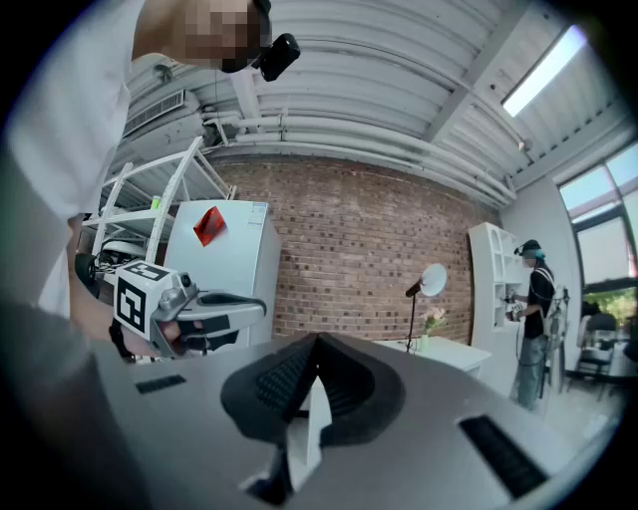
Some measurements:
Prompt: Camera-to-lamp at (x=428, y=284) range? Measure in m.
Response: The depth of the lamp at (x=428, y=284) is 0.628 metres.

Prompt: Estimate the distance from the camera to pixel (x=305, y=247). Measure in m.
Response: The camera sees pixel (x=305, y=247) at a depth of 1.251 metres.

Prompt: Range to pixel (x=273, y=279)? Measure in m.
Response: In this image, the depth of pixel (x=273, y=279) is roughly 0.984 metres.

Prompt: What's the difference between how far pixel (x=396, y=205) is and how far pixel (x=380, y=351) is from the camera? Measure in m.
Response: Taking pixel (x=380, y=351) as the reference, pixel (x=396, y=205) is farther away by 1.335 metres.

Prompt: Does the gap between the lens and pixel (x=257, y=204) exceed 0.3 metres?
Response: yes

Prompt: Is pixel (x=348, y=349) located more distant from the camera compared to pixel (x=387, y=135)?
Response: no

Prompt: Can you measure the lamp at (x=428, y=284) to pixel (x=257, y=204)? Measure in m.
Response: The segment joining the lamp at (x=428, y=284) and pixel (x=257, y=204) has a length of 0.890 metres.

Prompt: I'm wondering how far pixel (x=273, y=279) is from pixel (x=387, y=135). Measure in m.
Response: Pixel (x=387, y=135) and pixel (x=273, y=279) sit about 1.543 metres from each other.

